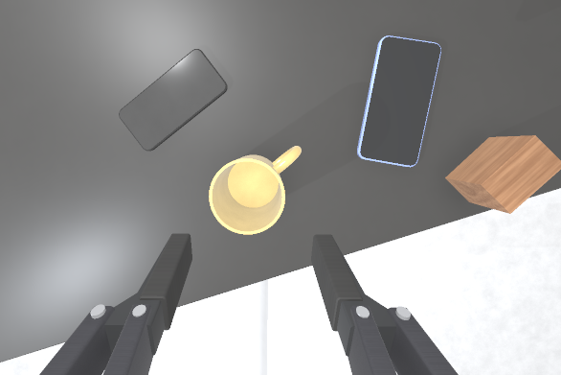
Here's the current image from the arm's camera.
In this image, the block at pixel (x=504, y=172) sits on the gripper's right.
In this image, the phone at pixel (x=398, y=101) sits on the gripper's right.
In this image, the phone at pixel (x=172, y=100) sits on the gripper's left.
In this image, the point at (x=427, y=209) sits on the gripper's right.
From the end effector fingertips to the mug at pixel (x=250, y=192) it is 0.20 m.
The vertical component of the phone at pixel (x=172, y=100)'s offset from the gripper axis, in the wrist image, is 0.06 m up.
